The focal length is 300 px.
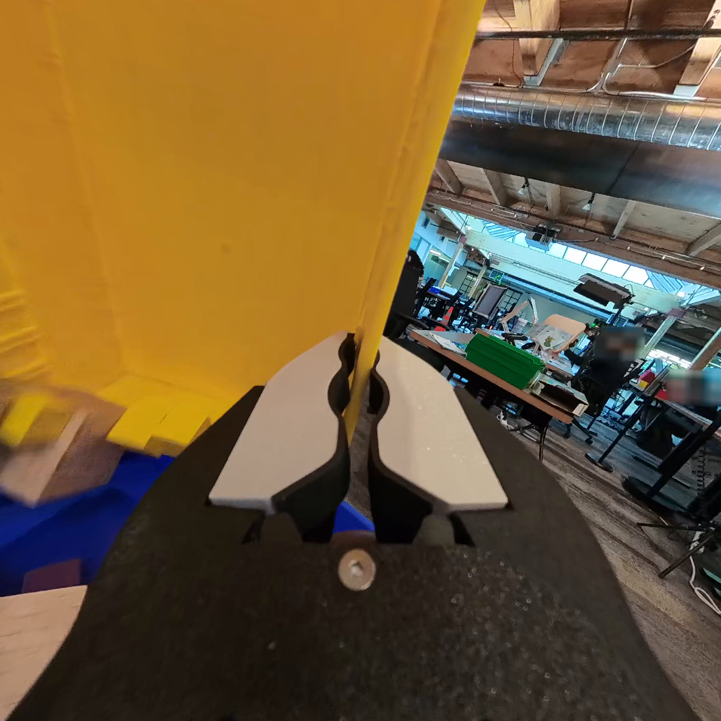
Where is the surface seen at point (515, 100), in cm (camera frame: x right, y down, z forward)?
(148.0, -249.1, 289.7)

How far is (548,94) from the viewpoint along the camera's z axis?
9.017 ft

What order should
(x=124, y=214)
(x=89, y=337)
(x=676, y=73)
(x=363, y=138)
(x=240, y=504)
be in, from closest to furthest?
(x=240, y=504) → (x=363, y=138) → (x=124, y=214) → (x=89, y=337) → (x=676, y=73)

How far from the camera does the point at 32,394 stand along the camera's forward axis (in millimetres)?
177

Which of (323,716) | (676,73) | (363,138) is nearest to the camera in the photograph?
(323,716)

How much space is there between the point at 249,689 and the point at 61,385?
238 millimetres

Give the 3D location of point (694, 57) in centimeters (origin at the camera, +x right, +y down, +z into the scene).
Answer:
(241.6, -219.1, 218.6)

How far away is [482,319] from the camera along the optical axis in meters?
3.154

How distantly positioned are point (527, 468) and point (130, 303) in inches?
9.69

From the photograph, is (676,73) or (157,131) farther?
(676,73)

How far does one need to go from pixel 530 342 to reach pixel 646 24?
9.279ft

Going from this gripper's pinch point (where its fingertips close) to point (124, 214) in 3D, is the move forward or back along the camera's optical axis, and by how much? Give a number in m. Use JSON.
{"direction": "forward", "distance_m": 0.038}

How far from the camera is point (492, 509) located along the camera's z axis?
0.063m

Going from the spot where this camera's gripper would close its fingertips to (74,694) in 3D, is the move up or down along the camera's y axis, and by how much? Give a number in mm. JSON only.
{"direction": "down", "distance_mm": 52}

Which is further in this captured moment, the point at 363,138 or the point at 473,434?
the point at 363,138

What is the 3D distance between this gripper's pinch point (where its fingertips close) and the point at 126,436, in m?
0.166

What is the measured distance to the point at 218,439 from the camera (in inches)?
3.00

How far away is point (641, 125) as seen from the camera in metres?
2.420

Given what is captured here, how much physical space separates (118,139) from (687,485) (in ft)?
17.213

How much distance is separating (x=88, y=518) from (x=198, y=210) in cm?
25.9

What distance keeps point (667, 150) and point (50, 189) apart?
14.014 feet

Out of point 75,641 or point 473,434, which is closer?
point 75,641

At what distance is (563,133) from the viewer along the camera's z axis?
10.215ft

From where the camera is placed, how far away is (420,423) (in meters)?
0.083

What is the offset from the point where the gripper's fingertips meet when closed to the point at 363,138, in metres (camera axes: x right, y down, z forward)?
(0.002, -0.098, 0.004)

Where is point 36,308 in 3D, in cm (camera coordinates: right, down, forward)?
(-18.9, -3.1, 17.6)

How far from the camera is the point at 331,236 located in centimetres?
16.9
